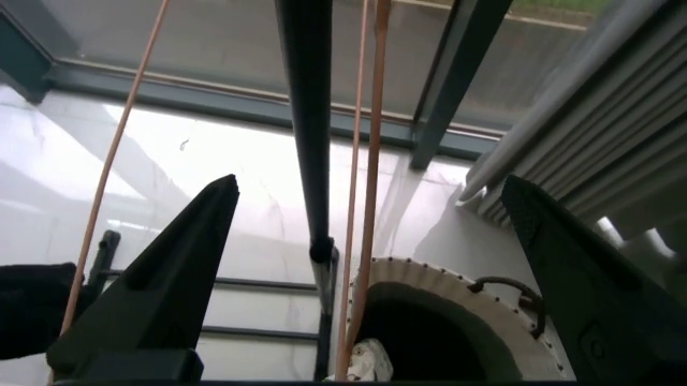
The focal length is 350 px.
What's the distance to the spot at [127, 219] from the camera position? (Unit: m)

1.162 metres

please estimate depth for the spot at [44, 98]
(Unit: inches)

52.3 inches

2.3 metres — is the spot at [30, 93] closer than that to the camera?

yep

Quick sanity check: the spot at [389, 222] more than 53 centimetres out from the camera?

yep

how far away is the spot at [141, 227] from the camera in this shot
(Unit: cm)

115.3 centimetres

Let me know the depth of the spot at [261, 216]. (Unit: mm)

1187 millimetres

